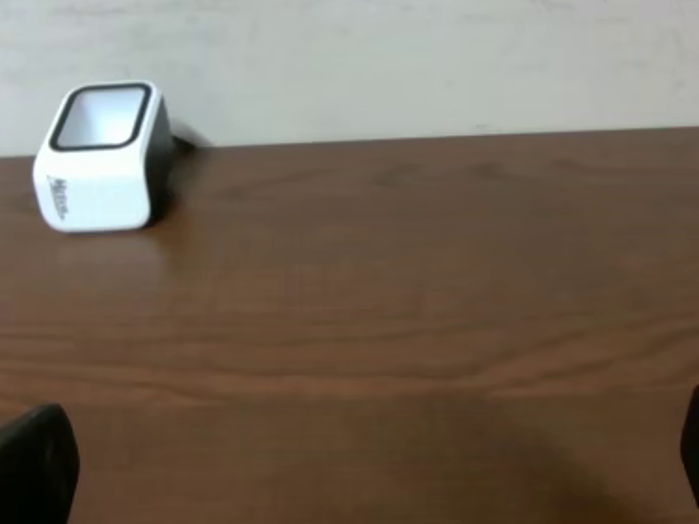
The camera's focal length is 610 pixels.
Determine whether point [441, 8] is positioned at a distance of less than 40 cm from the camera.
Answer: No.
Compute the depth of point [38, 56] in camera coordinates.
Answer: Around 0.572 m.
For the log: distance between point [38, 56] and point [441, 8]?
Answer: The distance is about 0.384 m.
